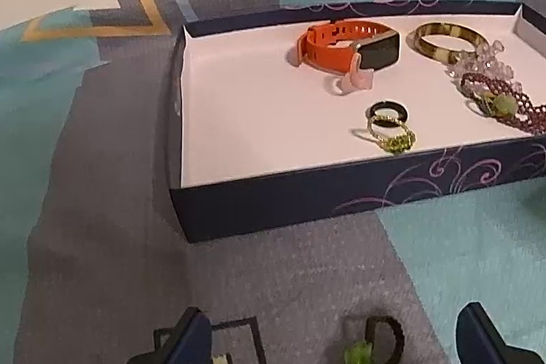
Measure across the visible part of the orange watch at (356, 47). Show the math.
Real span ~ 7.0 cm
Edges: (298, 47), (399, 47)
Span in pixels = 399 - 298 = 101 px
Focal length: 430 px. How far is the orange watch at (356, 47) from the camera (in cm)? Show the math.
Depth = focal length * real span / span in pixels = 430 * 7.0 / 101 = 29.8 cm
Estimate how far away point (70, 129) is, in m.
0.240
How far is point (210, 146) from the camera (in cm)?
22.5
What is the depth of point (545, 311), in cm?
15.7
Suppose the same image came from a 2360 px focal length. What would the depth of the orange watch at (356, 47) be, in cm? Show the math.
Depth = focal length * real span / span in pixels = 2360 * 7.0 / 101 = 163.6 cm
